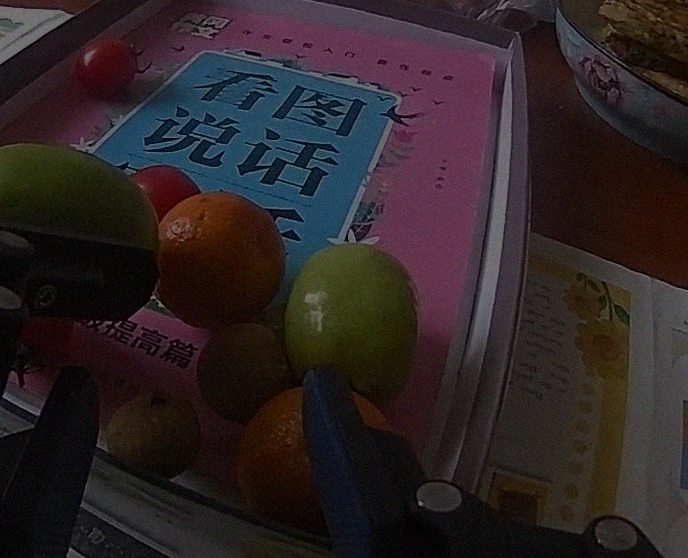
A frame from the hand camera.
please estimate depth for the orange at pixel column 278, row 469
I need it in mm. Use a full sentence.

From the lens, the orange at pixel column 278, row 469 is about 134 millimeters away.

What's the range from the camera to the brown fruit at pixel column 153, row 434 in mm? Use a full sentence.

The brown fruit at pixel column 153, row 434 lies at roughly 143 millimeters from the camera.

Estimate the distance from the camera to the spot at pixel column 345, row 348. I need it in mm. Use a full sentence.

The z-distance from the camera to the spot at pixel column 345, row 348 is 153 millimeters.

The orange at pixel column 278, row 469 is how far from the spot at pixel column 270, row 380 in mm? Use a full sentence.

The straight-line distance between the spot at pixel column 270, row 380 and the orange at pixel column 278, row 469 is 29 millimeters.

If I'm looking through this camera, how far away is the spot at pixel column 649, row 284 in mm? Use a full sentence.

The camera is separated from the spot at pixel column 649, row 284 by 255 millimeters.

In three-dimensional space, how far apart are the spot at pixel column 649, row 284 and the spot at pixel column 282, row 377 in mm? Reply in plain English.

Straight-line distance, the spot at pixel column 649, row 284 to the spot at pixel column 282, row 377: 185 millimeters.

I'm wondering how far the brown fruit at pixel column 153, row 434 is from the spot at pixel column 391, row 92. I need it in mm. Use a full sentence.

The straight-line distance between the spot at pixel column 391, row 92 and the brown fruit at pixel column 153, row 434 is 227 millimeters.

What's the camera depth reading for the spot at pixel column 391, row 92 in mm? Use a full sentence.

Along the camera's viewing axis, the spot at pixel column 391, row 92 is 311 millimeters out.

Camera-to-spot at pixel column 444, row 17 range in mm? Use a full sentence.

The camera is separated from the spot at pixel column 444, row 17 by 334 millimeters.

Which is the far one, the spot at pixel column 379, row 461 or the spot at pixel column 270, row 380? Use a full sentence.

Of the spot at pixel column 379, row 461 and the spot at pixel column 270, row 380, the more distant from the viewpoint is the spot at pixel column 270, row 380.

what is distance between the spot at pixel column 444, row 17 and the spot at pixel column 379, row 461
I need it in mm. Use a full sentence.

Taking depth into account, the spot at pixel column 444, row 17 and the spot at pixel column 379, row 461 are 305 millimeters apart.

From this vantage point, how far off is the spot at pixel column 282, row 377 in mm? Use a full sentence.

The spot at pixel column 282, row 377 lies at roughly 159 millimeters from the camera.

